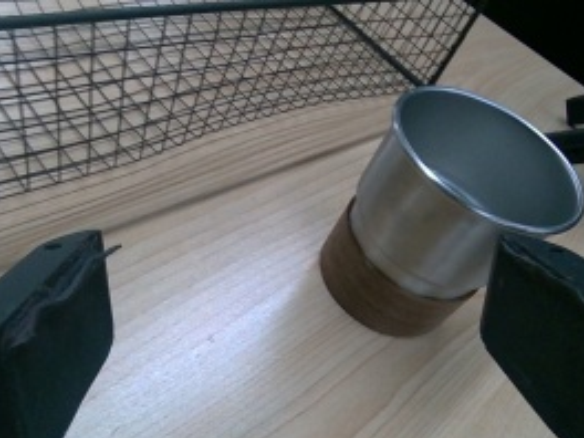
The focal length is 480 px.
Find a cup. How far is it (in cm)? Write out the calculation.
Location: (467, 180)
Endpoints: (398, 334), (512, 114)
Span in the image = √((512 − 398)² + (334 − 114)²) = 248 px
Real span ≈ 10.7 cm
Distance from the camera = focal length × real span ÷ span in the image = 480 × 10.7 ÷ 248 = 20.7 cm
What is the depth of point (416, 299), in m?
0.196
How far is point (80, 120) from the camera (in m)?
0.246
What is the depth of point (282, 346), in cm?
20.1
